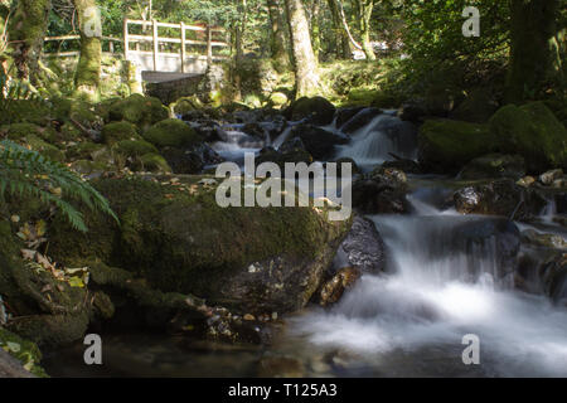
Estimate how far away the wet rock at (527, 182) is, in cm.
756.6
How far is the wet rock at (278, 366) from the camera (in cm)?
350.0
